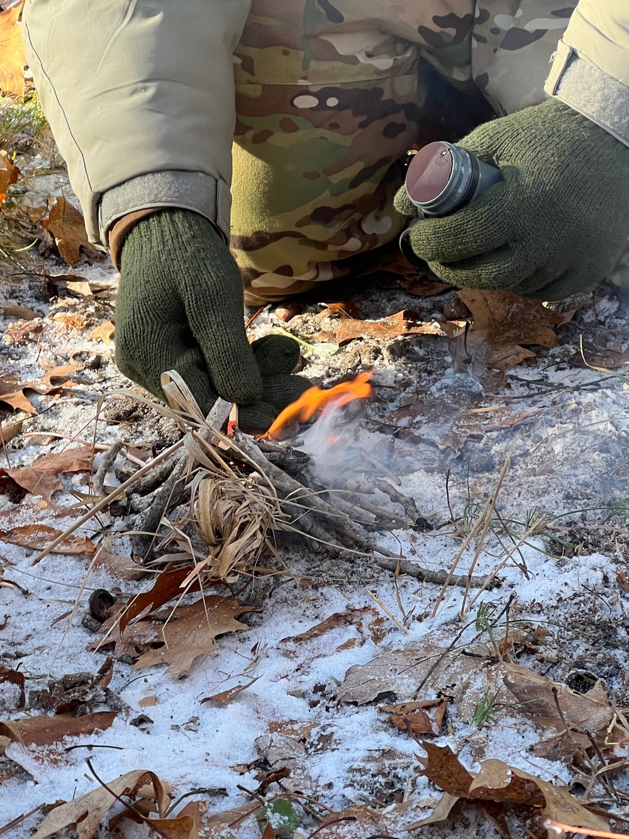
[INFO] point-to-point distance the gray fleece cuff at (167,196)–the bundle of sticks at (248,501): 257 millimeters
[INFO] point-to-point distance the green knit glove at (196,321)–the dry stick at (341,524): 196 millimeters
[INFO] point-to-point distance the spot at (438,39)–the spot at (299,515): 490 millimeters
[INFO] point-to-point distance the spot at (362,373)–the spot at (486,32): 324 millimeters
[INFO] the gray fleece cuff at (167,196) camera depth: 851 millimeters
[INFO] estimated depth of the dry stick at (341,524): 763 millimeters
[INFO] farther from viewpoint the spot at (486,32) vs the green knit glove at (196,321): the spot at (486,32)
